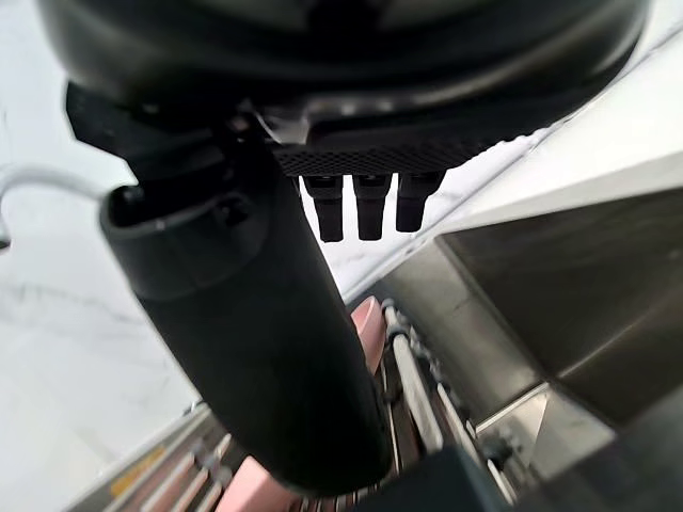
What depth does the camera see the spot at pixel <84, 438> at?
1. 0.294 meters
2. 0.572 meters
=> 2
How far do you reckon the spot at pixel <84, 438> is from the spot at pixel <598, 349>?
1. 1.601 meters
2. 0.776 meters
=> 2
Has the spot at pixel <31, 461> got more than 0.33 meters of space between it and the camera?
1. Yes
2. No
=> 1
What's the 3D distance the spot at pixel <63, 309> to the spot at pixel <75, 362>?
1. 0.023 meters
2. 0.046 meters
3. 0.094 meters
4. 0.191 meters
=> 3
